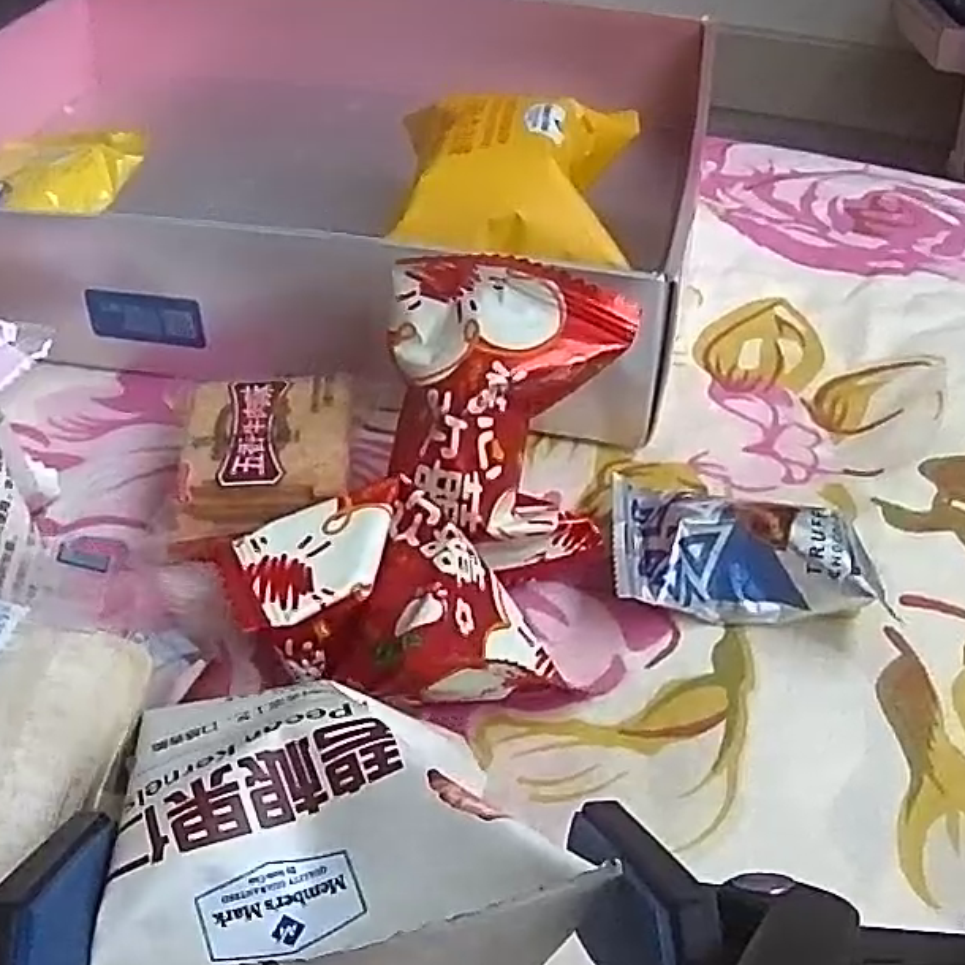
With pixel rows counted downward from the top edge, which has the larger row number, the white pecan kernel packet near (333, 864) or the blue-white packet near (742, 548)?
the white pecan kernel packet
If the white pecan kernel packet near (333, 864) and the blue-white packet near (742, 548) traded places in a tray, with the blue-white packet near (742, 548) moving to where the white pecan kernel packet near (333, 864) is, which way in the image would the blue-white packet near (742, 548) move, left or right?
left
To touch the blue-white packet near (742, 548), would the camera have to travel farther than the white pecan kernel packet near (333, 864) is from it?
yes
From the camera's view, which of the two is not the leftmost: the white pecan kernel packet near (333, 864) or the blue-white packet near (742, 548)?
the blue-white packet
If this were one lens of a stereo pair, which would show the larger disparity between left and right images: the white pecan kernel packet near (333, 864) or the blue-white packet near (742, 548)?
the white pecan kernel packet
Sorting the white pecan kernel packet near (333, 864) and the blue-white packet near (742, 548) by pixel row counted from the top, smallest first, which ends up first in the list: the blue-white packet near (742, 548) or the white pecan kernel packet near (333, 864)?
the blue-white packet
